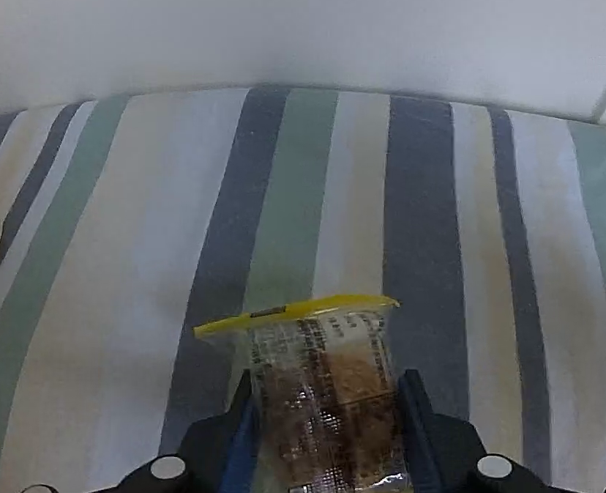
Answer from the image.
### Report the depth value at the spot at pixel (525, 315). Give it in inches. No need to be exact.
I'd say 6 inches.

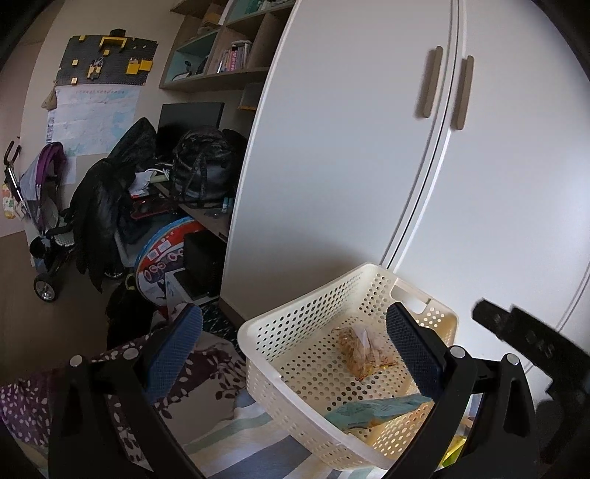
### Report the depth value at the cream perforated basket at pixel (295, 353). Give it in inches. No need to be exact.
I'd say 11 inches.

